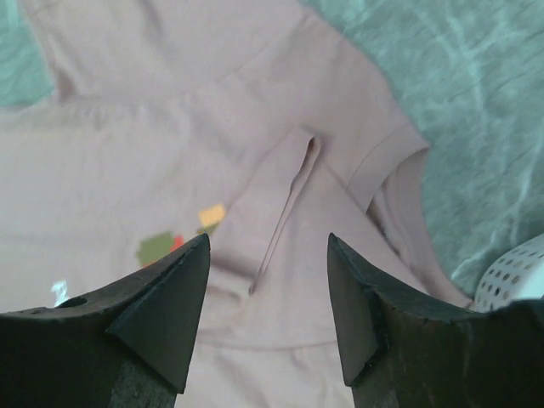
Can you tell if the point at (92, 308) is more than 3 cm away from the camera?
yes
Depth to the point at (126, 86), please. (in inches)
10.8 in, roughly.
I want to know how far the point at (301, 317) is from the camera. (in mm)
Maybe 275 mm.
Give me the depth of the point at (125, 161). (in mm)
Approximately 278 mm.
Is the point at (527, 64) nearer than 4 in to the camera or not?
no
